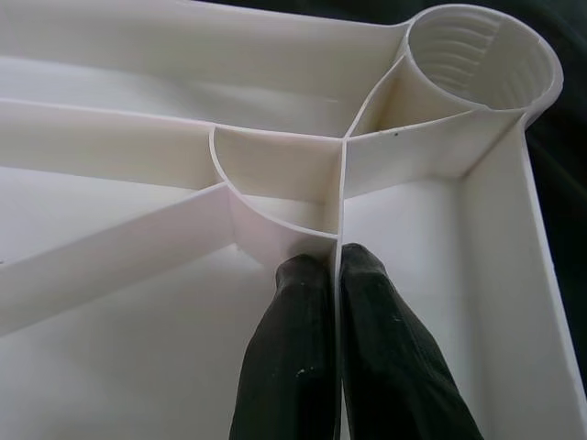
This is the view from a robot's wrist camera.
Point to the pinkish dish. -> I can't find the pinkish dish in this picture.
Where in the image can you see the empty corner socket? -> (481, 55)
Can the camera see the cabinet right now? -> No.
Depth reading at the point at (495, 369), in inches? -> About 3.9 inches.
